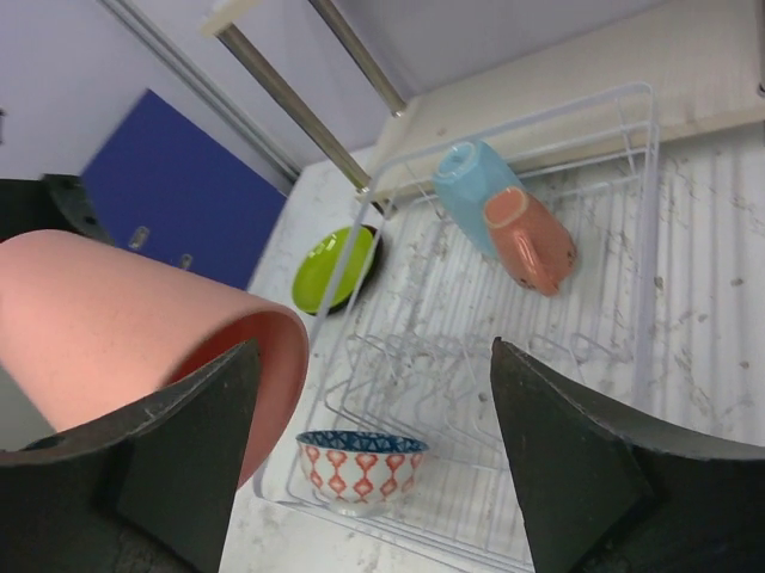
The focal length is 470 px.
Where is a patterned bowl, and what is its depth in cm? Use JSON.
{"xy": [362, 470], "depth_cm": 35.4}
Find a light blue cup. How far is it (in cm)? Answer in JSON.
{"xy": [471, 173], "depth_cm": 44.6}
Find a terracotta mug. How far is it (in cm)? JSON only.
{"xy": [534, 245], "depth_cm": 40.8}
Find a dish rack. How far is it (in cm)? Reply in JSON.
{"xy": [404, 367], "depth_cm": 53.5}
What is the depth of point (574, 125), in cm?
48.5
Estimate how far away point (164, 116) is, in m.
0.80
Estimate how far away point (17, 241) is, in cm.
19.7
